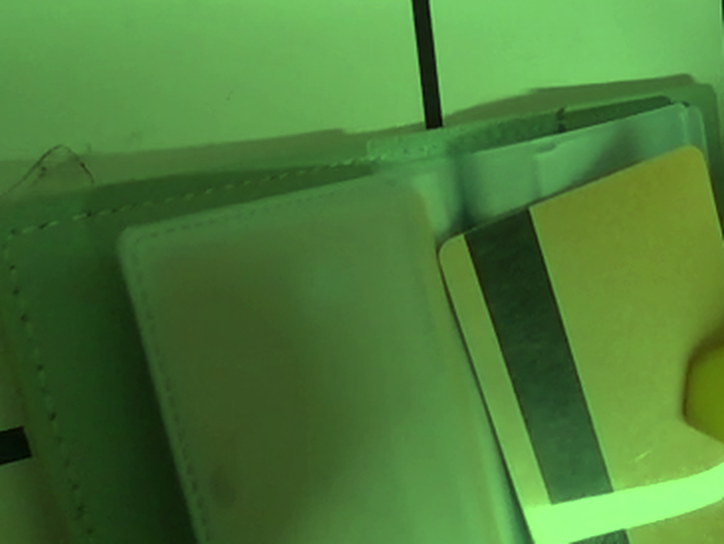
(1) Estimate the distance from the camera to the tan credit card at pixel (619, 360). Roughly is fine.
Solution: 143 millimetres
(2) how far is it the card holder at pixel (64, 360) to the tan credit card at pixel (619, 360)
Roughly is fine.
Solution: 96 millimetres
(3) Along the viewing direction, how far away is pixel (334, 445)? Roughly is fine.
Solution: 118 millimetres
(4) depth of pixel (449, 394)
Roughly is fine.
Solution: 132 millimetres
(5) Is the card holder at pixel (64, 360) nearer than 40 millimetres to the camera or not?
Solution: nope
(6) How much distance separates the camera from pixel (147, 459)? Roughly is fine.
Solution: 105 millimetres
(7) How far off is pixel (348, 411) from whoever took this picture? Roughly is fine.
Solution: 120 millimetres
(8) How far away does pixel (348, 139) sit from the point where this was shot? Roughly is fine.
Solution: 125 millimetres
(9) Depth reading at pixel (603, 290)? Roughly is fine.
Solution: 141 millimetres
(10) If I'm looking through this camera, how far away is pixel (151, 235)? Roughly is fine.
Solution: 106 millimetres
